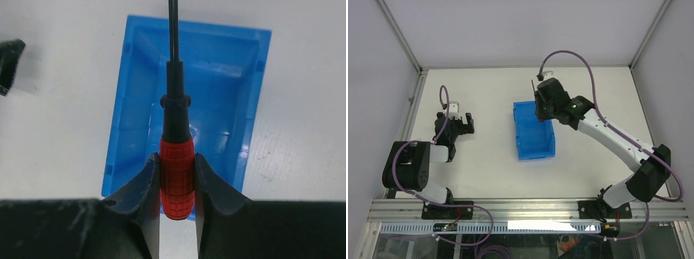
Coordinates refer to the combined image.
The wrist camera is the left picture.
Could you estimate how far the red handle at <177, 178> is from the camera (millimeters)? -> The camera is 130 millimeters from the red handle at <177, 178>.
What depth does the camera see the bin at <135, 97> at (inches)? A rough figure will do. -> The camera is 12 inches from the bin at <135, 97>.
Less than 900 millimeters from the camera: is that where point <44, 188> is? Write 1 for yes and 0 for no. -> 1
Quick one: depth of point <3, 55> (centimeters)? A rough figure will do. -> 33 centimeters from the camera.
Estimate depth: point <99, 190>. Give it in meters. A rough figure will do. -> I'd estimate 0.39 meters.
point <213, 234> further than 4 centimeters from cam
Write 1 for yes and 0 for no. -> 1
